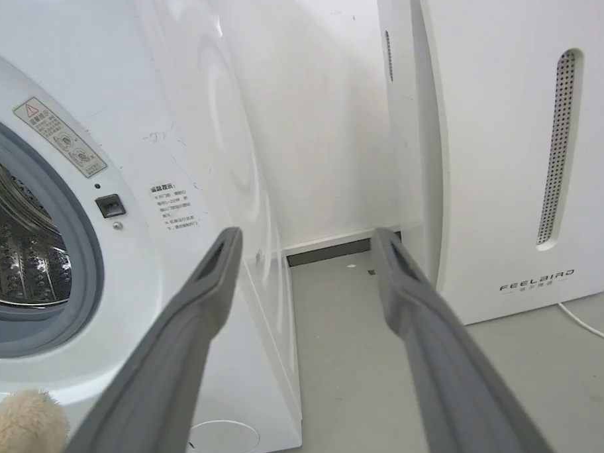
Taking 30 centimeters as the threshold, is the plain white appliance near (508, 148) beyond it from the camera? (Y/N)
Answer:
Y
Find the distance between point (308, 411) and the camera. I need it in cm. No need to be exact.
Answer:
60
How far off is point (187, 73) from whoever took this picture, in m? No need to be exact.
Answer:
0.32
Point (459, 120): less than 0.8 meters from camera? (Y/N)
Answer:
Y
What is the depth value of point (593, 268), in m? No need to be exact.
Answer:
0.60
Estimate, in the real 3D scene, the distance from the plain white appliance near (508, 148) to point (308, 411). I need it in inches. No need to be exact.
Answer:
22
